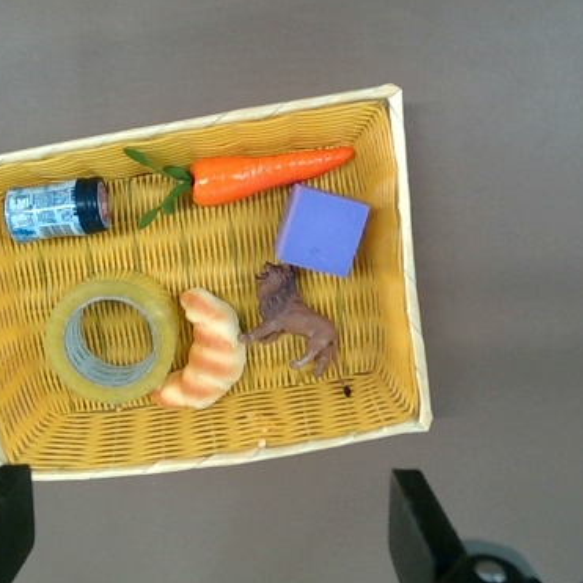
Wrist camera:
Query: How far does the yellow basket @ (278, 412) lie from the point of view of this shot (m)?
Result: 0.553 m.
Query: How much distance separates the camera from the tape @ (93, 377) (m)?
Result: 0.534 m.
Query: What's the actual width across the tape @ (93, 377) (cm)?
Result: 11.6 cm.
